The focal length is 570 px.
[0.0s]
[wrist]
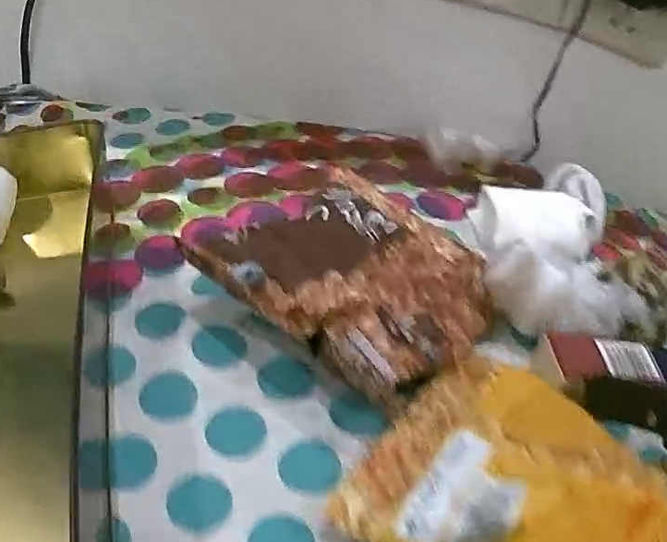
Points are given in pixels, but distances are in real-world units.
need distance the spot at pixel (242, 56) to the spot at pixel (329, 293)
about 255 millimeters
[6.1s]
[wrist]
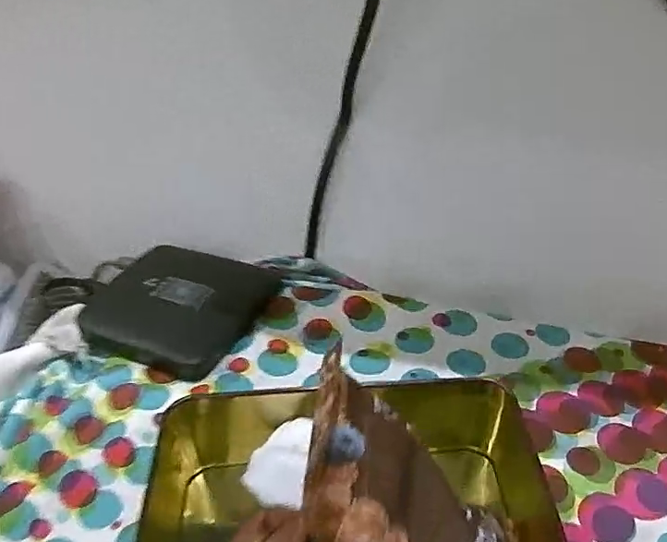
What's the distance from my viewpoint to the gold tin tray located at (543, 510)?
about 190 millimeters
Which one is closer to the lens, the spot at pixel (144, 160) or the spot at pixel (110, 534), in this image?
the spot at pixel (110, 534)
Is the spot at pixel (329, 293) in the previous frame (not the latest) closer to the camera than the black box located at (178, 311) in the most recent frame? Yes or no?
yes
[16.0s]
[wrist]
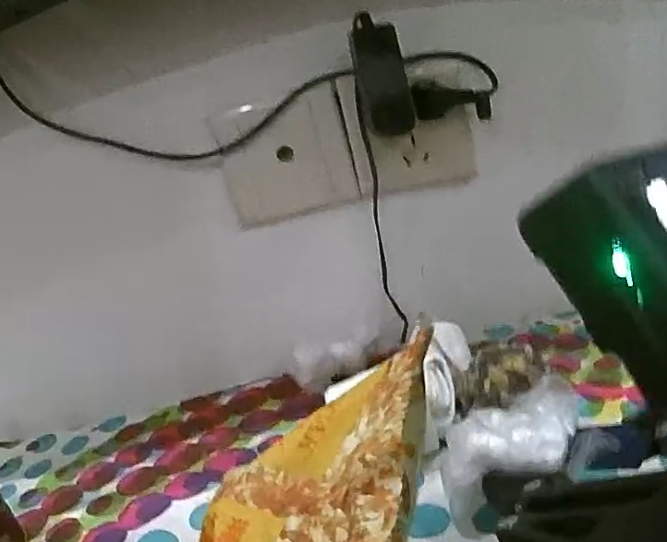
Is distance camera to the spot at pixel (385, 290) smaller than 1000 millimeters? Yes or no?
yes
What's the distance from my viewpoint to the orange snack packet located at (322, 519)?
about 97 millimeters
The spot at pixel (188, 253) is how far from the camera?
about 399 millimeters
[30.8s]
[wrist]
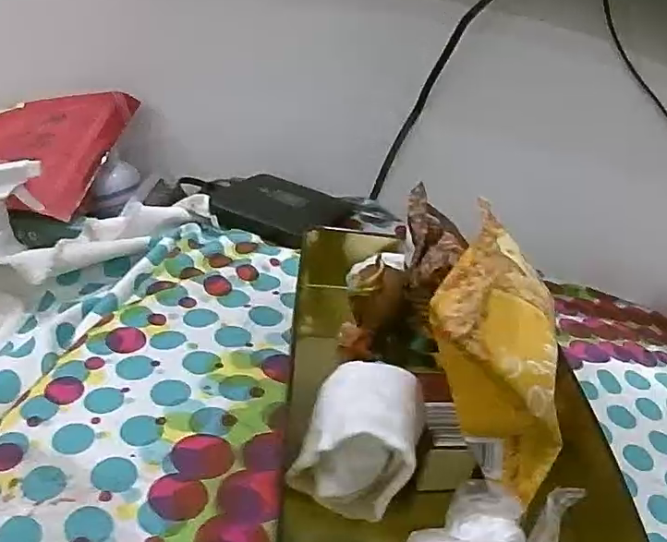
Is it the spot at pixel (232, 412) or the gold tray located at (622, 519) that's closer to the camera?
the gold tray located at (622, 519)
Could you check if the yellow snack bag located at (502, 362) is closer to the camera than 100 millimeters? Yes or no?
no
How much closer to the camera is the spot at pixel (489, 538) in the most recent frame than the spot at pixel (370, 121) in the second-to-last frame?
134 millimeters
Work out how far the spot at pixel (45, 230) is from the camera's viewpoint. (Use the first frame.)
about 292 millimeters
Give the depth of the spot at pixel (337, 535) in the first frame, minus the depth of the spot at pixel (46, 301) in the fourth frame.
-220 millimeters
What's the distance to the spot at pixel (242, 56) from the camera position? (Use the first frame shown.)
about 399 millimeters
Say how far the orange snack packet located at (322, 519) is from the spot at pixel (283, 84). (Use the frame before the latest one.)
about 327 millimeters
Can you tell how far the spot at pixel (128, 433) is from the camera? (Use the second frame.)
about 288 millimeters
